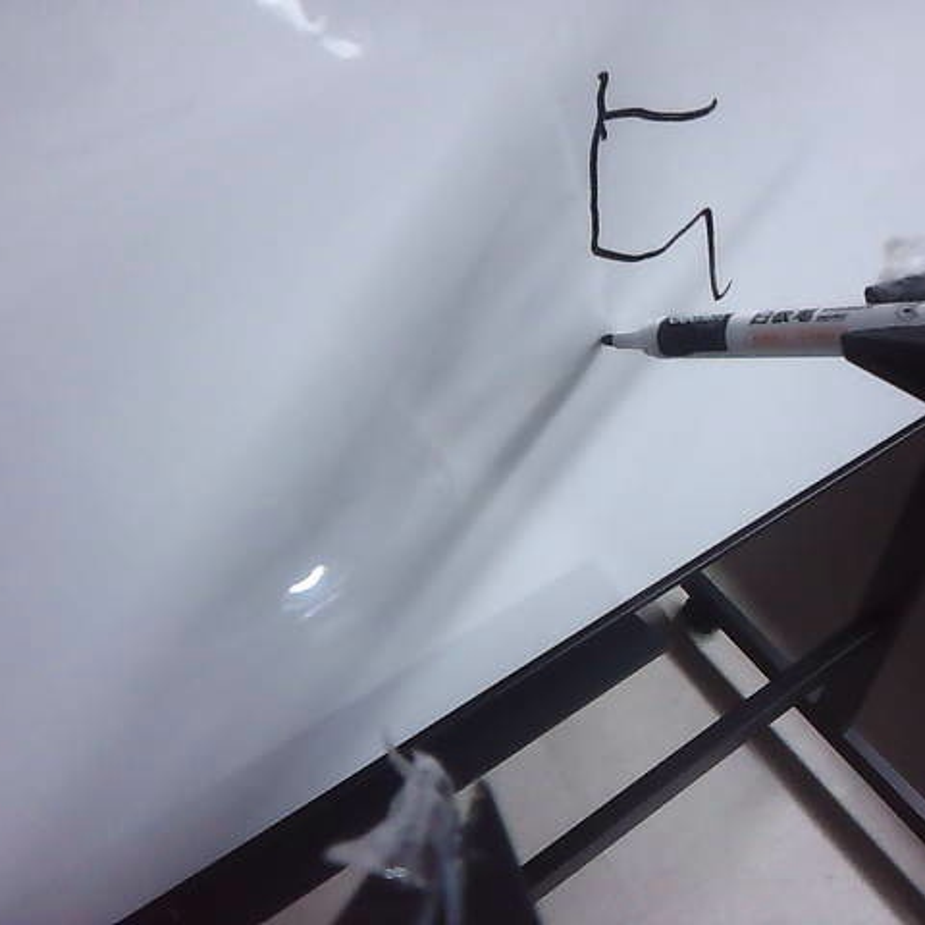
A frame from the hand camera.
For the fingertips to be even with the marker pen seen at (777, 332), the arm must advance 19.5 centimetres.
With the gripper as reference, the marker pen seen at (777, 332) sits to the right.
